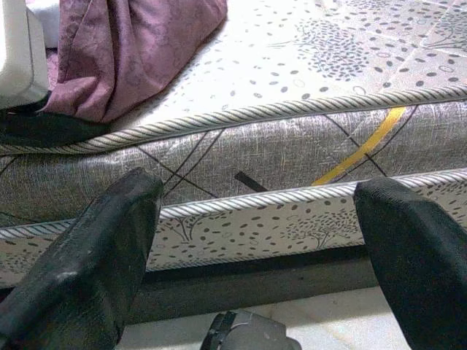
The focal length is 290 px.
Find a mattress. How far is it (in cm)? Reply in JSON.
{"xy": [309, 98], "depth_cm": 23.7}
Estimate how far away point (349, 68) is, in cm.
26.4
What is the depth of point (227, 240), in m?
0.311
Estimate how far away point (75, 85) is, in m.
0.188
